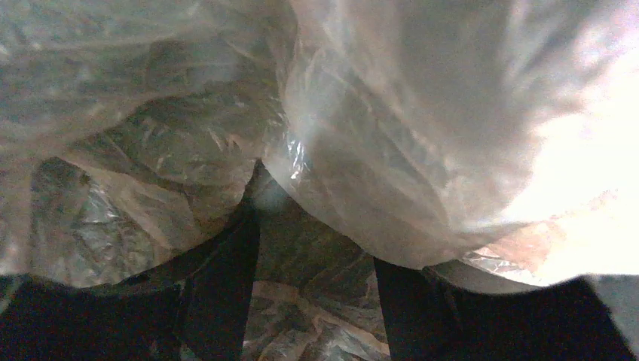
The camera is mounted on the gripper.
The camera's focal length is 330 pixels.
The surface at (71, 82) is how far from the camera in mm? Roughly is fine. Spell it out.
eighty-three millimetres
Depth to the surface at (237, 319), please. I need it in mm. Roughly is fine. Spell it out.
one hundred nine millimetres
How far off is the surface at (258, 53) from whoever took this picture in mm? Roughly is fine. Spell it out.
eighty-four millimetres
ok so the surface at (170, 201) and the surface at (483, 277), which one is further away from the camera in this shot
the surface at (170, 201)
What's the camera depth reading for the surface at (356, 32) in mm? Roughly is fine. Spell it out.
seventy-five millimetres
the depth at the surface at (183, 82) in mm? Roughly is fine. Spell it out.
eighty-eight millimetres
